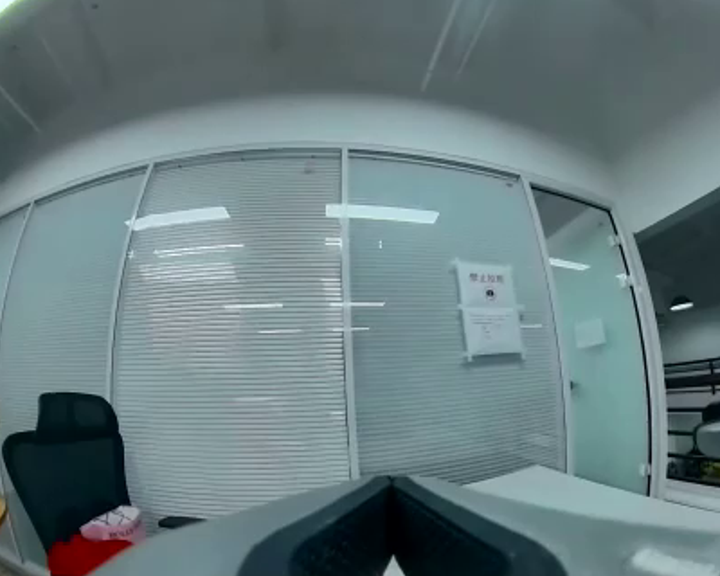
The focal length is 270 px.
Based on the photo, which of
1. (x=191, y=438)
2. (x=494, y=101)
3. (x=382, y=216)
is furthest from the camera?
(x=494, y=101)

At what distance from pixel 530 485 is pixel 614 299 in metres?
1.70

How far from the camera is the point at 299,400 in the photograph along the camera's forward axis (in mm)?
981

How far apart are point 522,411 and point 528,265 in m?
0.76

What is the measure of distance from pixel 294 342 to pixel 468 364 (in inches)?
29.42

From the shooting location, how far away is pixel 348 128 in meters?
1.49

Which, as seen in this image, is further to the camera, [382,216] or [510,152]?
[510,152]

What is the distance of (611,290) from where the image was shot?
1.56 metres

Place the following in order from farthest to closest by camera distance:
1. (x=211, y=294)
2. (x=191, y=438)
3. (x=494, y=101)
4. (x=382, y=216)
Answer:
(x=494, y=101)
(x=382, y=216)
(x=211, y=294)
(x=191, y=438)

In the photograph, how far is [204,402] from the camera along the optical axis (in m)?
0.95

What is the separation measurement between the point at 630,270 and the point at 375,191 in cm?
185.2

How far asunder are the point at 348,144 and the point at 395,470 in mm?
1571

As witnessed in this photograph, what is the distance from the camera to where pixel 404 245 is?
125.5 cm

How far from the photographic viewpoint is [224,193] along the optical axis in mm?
1286

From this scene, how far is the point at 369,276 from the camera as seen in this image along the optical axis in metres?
1.19

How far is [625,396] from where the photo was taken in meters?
1.31

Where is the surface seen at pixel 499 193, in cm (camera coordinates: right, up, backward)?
(77.7, 56.8, -144.4)

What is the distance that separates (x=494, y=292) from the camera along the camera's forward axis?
1.21m

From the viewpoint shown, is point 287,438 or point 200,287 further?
point 200,287

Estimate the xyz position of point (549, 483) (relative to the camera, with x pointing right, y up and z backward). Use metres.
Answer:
(0.626, -0.621, -0.615)

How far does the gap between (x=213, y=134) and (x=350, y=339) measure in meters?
1.38

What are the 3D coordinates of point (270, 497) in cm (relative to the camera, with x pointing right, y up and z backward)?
(-36.7, -78.4, -83.2)

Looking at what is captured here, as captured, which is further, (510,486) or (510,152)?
(510,152)
